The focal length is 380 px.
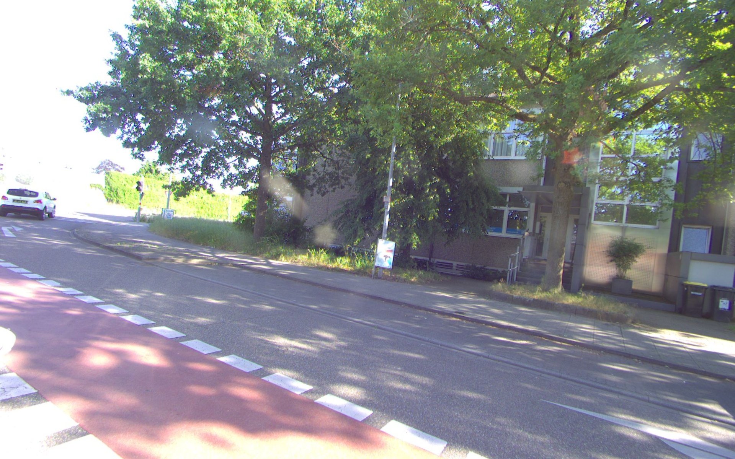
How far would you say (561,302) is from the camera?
9811mm

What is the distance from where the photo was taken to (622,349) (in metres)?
6.81

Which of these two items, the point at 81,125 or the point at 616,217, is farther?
the point at 616,217

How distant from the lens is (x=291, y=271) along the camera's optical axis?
38.4 ft

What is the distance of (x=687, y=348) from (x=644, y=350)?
1.29 meters

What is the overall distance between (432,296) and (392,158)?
15.1 ft

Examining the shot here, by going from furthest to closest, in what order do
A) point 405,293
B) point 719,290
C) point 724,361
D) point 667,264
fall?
point 667,264, point 719,290, point 405,293, point 724,361

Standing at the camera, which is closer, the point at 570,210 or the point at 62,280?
the point at 62,280

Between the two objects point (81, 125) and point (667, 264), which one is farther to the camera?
point (667, 264)

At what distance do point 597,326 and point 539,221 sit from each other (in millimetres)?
11046

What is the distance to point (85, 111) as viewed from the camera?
11347 millimetres

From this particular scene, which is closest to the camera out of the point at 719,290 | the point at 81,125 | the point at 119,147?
the point at 719,290

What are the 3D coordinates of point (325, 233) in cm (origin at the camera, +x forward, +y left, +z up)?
(1788, 206, 27)

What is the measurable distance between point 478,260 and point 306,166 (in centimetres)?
1053

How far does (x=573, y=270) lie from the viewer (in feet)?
50.0

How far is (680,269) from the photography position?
12596mm

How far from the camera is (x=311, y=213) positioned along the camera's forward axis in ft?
82.8

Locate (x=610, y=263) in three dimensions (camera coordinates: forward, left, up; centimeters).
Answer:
(1626, -1038, -98)

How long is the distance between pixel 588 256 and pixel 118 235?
20.9m

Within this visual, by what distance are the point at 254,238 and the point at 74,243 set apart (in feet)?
20.4

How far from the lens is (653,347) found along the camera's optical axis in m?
7.15

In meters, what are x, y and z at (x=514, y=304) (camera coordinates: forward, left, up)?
(9.98, -3.83, -1.64)

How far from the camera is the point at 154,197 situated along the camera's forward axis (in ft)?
214
